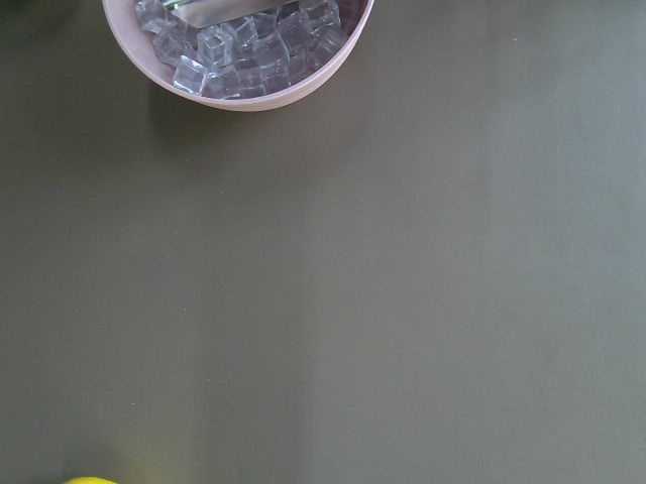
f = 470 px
The distance between the lens and the spot at <78, 431> is 417 millimetres.
From the viewpoint of this photo, the spot at <276, 205> is 413 millimetres away.
Measured from the camera, the spot at <84, 140> is 429 millimetres away.
The range from the camera to the spot at <181, 131> is 423 millimetres.
The distance between the lens and the spot at <157, 106> is 426 millimetres.
